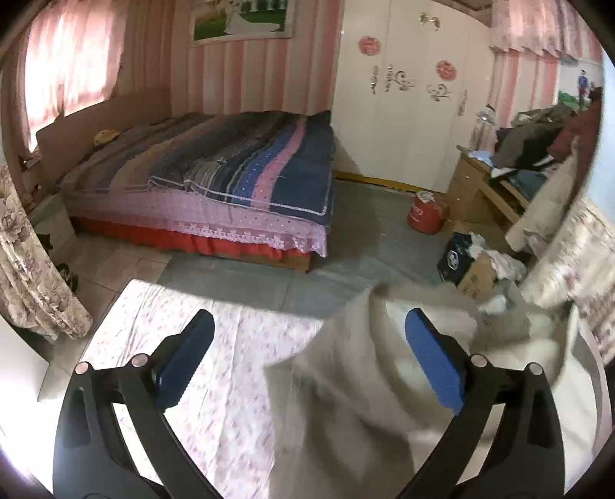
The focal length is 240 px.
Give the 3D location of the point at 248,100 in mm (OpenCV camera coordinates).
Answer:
(-712, -1762, 2432)

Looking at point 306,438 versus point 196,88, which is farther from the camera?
point 196,88

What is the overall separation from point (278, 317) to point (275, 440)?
148 millimetres

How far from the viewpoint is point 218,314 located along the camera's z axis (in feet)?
0.89

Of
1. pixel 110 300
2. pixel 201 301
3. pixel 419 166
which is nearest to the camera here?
pixel 201 301

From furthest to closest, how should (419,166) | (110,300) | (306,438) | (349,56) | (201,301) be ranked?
(419,166), (349,56), (110,300), (201,301), (306,438)

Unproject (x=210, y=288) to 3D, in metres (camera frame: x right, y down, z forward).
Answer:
(-0.499, 0.219, 1.149)

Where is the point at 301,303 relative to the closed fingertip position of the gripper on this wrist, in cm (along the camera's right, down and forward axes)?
(-2.6, 25.0, 102.5)

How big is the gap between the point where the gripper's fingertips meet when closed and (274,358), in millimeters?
143

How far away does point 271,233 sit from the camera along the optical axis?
1.11 meters

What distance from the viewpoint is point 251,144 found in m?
1.40

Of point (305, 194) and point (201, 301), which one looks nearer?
point (201, 301)

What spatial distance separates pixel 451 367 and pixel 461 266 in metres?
1.39

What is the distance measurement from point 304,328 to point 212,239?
1051mm

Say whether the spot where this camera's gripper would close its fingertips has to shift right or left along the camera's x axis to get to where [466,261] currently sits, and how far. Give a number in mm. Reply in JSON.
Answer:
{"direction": "right", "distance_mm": 896}

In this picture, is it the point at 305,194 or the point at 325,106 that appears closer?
the point at 305,194

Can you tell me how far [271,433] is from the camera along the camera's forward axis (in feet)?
0.56

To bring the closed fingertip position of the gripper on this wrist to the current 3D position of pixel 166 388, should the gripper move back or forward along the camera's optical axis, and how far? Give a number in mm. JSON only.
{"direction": "back", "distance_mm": 73}

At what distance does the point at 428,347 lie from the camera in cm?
8.3

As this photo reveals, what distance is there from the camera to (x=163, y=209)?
107.8 cm

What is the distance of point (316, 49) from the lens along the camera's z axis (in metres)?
1.98

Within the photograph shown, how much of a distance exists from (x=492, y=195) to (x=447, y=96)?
124.1 cm

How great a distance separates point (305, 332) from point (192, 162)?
1.18 m

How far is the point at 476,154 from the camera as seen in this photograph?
1306mm

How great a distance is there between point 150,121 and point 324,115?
2129mm

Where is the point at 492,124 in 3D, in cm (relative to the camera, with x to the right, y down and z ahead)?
(150.3, -98.3, 129.1)

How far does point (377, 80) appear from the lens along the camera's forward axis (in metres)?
1.71
